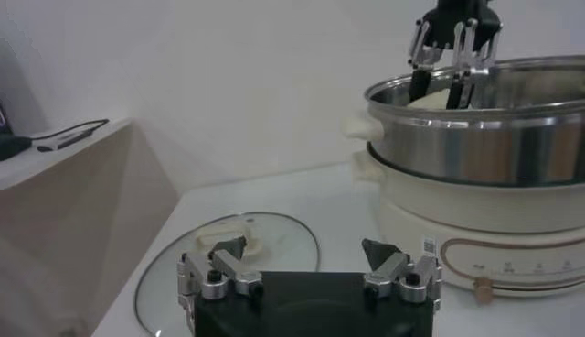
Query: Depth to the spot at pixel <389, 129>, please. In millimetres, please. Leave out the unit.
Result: 336
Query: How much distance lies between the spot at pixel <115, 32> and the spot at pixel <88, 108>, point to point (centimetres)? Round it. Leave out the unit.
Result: 19
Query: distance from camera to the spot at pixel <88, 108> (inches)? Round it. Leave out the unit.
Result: 28
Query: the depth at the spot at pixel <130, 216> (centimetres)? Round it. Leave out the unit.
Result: 82
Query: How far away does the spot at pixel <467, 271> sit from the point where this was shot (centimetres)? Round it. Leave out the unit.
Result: 33
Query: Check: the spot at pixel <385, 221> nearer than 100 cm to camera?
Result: yep
